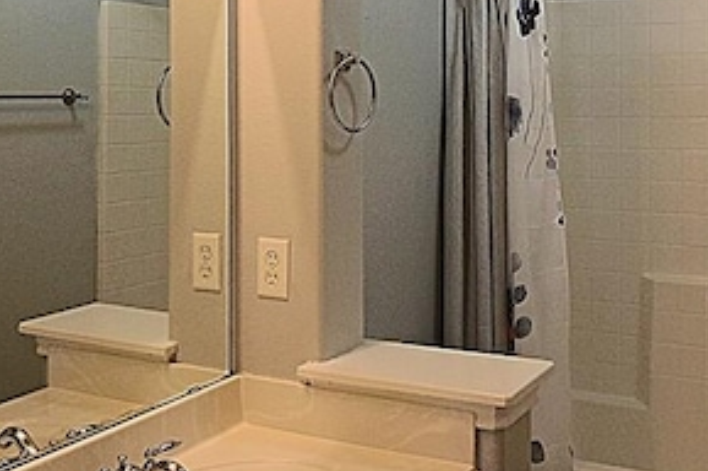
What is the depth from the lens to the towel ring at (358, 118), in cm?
190.7
